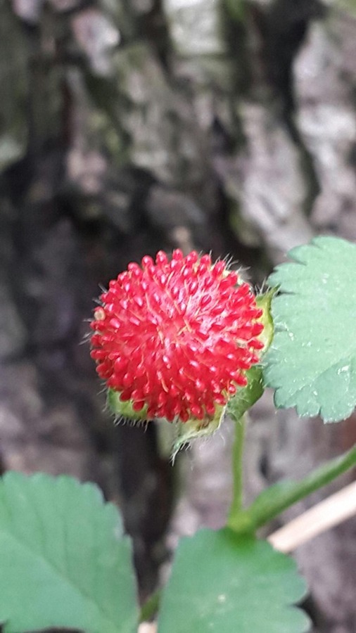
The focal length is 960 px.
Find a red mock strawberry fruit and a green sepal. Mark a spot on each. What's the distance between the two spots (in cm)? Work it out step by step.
Red mock strawberry fruit: pixel (176, 335), depth ≈ 6.1 cm
Green sepal: pixel (257, 370), depth ≈ 6.4 cm
Offset across the image ≈ 0.6 cm
Depth offset = 6.4 - 6.1 = 0.3 cm
Straight-line distance = sqrt(offset across the image^2 + depth offset^2) = sqrt(0.6^2 + 0.3^2) = 0.7 cm
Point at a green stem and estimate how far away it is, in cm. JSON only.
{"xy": [237, 470], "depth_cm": 7.7}
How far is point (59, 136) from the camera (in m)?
0.103
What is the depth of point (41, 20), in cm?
9.8
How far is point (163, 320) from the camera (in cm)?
6.1
